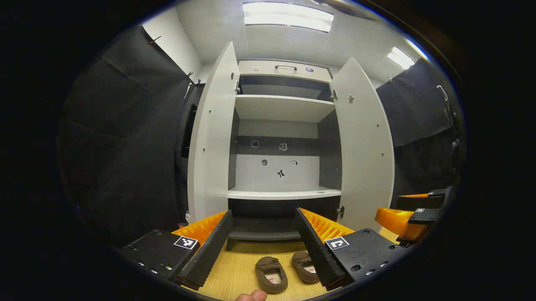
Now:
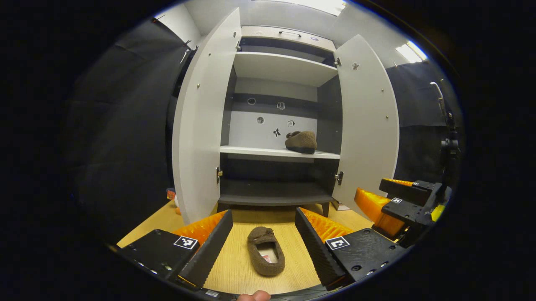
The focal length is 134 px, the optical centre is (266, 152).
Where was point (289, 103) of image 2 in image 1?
[290, 144]
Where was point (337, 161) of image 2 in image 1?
[339, 197]
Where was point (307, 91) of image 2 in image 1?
[307, 128]
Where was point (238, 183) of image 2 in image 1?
[246, 221]
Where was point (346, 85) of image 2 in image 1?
[343, 120]
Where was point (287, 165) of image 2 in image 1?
[291, 203]
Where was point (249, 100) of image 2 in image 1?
[252, 143]
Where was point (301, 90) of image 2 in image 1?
[301, 127]
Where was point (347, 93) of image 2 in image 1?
[345, 129]
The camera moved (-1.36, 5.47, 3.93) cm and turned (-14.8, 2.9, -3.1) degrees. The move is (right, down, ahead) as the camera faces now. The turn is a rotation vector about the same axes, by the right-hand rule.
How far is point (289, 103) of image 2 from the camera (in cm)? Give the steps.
In image 1: (290, 144)
Lens distortion: too large to triangulate
Depth by eye ≈ 65.8 cm
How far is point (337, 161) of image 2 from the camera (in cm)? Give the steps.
In image 1: (339, 197)
Lens distortion: too large to triangulate
Depth by eye ≈ 47.2 cm
